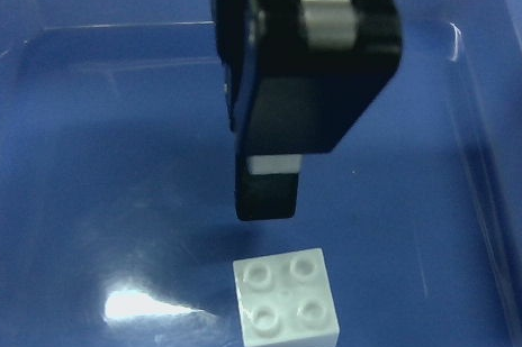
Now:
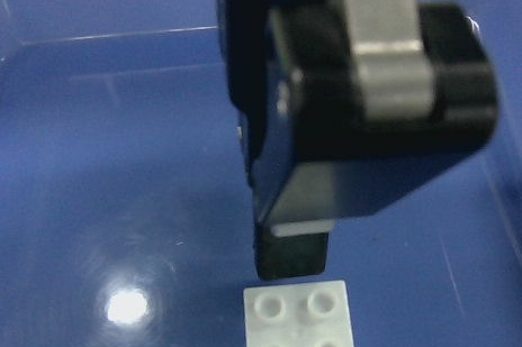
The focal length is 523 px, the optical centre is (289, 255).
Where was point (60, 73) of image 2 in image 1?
[75, 58]
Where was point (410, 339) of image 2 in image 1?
[380, 301]
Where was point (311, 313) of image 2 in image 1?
[294, 277]
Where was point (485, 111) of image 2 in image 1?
moved
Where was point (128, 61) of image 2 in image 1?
[138, 50]
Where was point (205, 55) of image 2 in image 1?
[208, 48]
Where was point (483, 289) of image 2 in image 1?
[445, 260]
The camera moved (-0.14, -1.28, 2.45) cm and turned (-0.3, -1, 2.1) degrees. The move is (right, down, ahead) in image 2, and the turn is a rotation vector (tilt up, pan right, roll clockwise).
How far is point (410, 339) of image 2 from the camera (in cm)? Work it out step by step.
Same point in image 1: (380, 301)
Lens distortion: small
Corrected for the turn = (380, 301) rotated by (0.3, 1, -2.1) degrees = (391, 295)
Shift in y = 295 - 339 = -44 px
Pixels from centre = 295 - 255 = 40 px
Depth = (focal length * move down - pixels from centre * move ahead) / shift = (523 * (-1.28) - 40 * 2.45) / (-44) = (-669.44 - 98) / (-44) = -767.44 / (-44) = 17.4 cm
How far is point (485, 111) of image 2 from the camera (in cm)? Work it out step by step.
Same point in image 1: it moved, so can't triangulate
Depth by eye: about 6.8 cm
